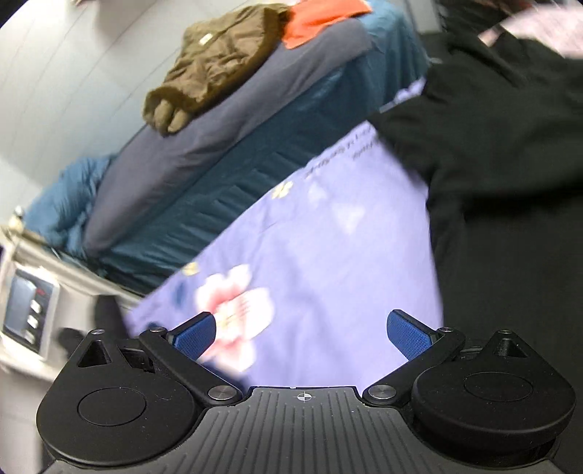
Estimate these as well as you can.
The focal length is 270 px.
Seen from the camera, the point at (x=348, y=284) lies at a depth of 297 mm.
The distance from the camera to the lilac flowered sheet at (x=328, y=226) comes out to 347 mm.
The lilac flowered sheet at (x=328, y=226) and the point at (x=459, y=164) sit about 178 mm from each other.
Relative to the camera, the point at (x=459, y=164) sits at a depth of 255 mm.
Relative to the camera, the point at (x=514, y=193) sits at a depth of 219 mm.
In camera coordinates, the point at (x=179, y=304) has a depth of 407 mm.
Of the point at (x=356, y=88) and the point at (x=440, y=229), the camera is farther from the point at (x=356, y=88).
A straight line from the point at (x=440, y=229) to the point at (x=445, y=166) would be 72 mm long.
